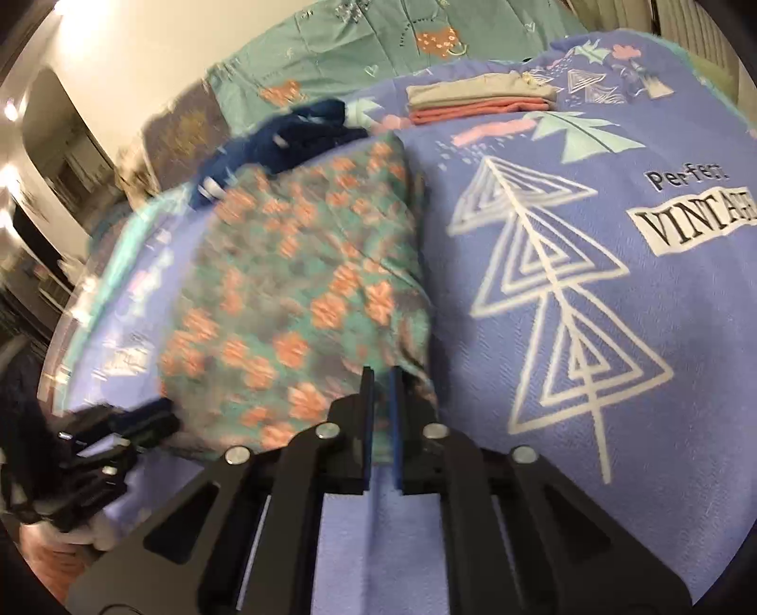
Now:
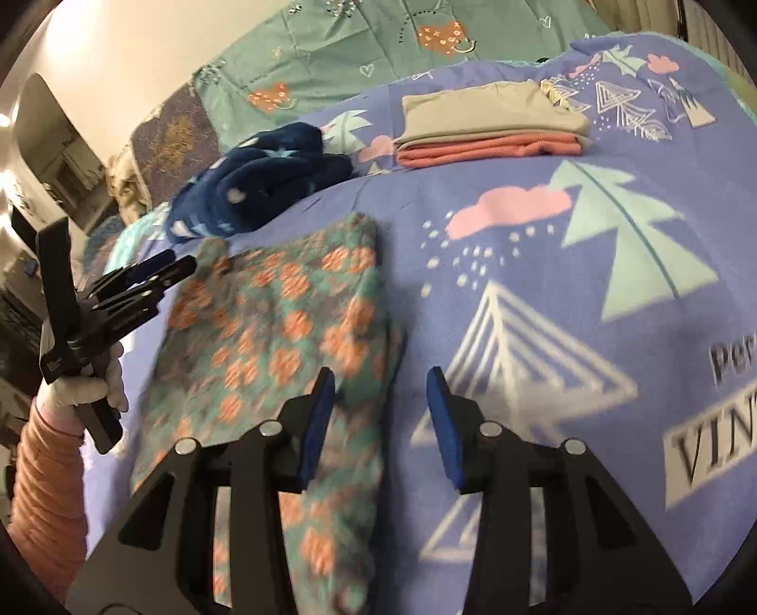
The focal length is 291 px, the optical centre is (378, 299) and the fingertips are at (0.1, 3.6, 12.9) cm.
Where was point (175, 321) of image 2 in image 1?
[221, 217]
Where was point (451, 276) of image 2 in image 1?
[458, 158]
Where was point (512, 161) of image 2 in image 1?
[496, 115]
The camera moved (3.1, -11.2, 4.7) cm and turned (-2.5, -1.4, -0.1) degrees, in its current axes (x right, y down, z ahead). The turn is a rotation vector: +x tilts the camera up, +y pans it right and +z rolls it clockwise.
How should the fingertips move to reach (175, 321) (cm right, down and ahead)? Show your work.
Same point in image 1: (221, 217)
Lens distortion: too large to triangulate
Depth by eye ≈ 21.0 cm
Right of the camera ≈ -17.9 cm
Down from the camera ≈ 1.9 cm
Offset = (right, down, depth) - fingertips = (-17.9, 1.9, 21.0) - (0.1, 3.6, 12.9) = (-18.0, -1.7, 8.1) cm
Would closing now pinch that exact spot? no
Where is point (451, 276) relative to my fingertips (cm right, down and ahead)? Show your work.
Same point in image 1: (458, 158)
Lens distortion: too large to triangulate
Depth by eye ≈ 16.0 cm
Right of the camera = (x - centre x) · depth / focal length = (451 - 378) · 16.0 / 291 = 4.0 cm
Down from the camera = (y - centre y) · depth / focal length = (276 - 299) · 16.0 / 291 = -1.3 cm
Offset = (right, down, depth) - fingertips = (4.0, -1.3, 16.0) - (0.1, 3.6, 12.9) = (3.9, -4.9, 3.1) cm
Would closing now pinch that exact spot? no
